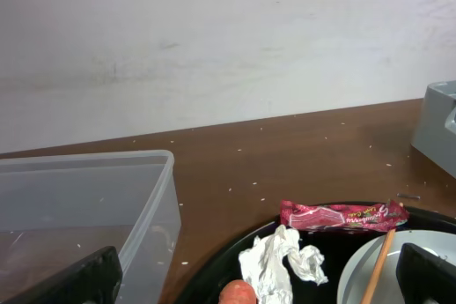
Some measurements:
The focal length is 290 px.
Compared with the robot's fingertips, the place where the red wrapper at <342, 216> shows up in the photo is higher.
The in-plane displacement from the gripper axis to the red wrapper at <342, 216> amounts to 8.8 cm to the right and 12.0 cm down.
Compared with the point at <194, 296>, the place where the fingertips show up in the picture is higher.
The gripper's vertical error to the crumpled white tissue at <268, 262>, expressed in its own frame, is 13.7 cm down.
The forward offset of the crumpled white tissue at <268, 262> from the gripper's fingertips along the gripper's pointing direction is 13.2 cm.
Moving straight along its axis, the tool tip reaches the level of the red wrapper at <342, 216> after 18.2 cm.
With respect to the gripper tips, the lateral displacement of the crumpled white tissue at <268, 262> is 0.8 cm to the right.
